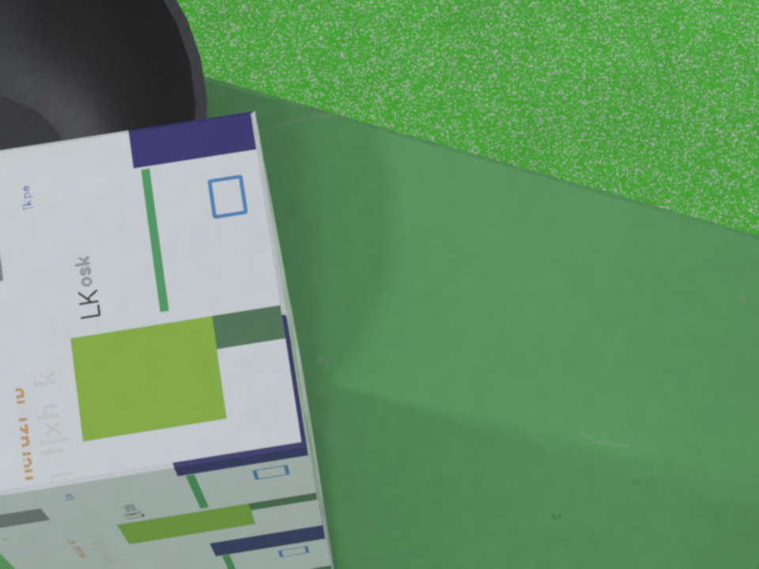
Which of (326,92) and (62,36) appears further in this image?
(326,92)

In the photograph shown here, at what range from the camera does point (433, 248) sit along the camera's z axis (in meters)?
0.591

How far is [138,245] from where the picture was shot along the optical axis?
394mm

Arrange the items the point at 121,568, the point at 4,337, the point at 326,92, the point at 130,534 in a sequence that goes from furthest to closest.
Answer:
the point at 326,92 → the point at 121,568 → the point at 130,534 → the point at 4,337

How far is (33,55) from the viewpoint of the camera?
60.2cm

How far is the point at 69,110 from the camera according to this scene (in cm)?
60.0

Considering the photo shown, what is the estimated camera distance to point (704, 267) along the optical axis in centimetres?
58.8

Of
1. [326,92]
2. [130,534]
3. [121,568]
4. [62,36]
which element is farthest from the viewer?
[326,92]

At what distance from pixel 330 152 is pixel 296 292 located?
1.67 inches

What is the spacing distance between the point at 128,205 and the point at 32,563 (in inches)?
3.44

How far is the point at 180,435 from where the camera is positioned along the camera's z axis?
1.256ft

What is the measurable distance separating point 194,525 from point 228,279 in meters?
0.062

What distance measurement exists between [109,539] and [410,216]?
191 mm

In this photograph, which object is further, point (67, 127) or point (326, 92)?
point (326, 92)

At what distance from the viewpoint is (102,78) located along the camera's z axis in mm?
595

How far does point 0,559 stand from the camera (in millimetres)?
566

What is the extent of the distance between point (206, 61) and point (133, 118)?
2.975ft

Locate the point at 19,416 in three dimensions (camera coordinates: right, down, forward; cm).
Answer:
(-6.5, 2.4, 38.4)

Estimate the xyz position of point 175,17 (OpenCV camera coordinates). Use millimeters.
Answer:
(-54, -70, 557)

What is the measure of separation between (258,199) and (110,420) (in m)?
0.050

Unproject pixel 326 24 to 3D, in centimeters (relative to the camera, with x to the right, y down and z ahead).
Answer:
(-3.7, -18.3, 149.4)

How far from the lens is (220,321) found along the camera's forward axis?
38.9 centimetres
